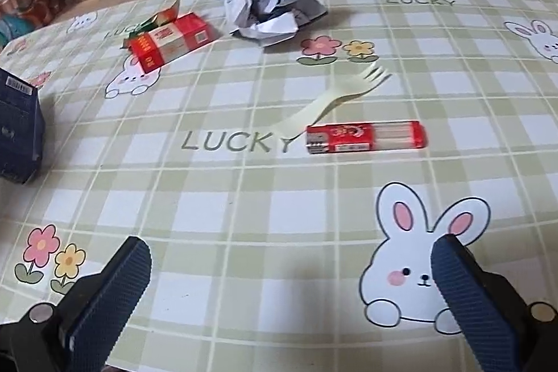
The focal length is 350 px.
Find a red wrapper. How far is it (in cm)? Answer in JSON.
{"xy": [363, 138], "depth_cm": 24.0}
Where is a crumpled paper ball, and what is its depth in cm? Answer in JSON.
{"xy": [278, 9], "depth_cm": 33.3}
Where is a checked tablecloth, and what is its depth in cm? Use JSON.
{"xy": [491, 97], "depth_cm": 26.6}
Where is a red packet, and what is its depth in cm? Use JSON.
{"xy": [170, 41], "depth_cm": 35.8}
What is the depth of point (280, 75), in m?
0.321
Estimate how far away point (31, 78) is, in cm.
43.0
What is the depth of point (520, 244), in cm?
17.5
